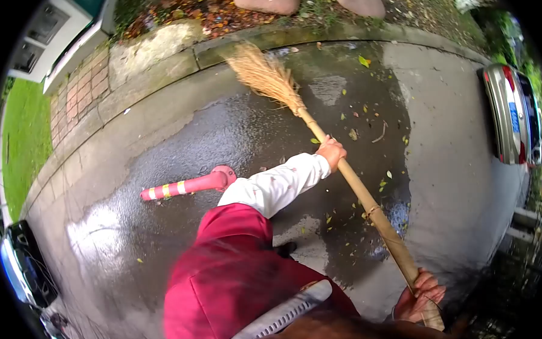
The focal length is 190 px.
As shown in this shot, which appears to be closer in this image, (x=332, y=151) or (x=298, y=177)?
(x=298, y=177)

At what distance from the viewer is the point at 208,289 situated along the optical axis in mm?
140

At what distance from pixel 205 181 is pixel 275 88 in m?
0.71

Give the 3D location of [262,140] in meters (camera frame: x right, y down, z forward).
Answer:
(-0.058, -0.193, 1.242)

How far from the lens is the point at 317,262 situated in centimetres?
133.3

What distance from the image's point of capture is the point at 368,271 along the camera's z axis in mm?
1439

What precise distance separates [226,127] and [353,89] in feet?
3.34

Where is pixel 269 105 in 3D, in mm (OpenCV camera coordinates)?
(-10, -442, 1237)

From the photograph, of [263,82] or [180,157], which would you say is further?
[180,157]

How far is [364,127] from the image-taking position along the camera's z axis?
4.253ft

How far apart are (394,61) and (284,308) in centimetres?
203.2

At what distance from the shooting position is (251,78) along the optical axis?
112.3 centimetres

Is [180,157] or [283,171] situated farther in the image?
[180,157]

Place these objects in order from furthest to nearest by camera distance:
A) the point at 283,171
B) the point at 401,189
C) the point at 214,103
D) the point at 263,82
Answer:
1. the point at 401,189
2. the point at 214,103
3. the point at 263,82
4. the point at 283,171

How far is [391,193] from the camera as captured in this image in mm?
1379

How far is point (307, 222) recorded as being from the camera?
1.31 meters

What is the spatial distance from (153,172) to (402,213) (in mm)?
2166

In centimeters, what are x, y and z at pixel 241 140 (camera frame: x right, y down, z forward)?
(-19.9, -19.5, 123.3)

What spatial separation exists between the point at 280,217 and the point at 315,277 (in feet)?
3.50

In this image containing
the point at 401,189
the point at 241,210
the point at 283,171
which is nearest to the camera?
the point at 241,210

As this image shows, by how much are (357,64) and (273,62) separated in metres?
0.73

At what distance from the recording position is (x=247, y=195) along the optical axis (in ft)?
1.07

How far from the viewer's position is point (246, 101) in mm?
1230
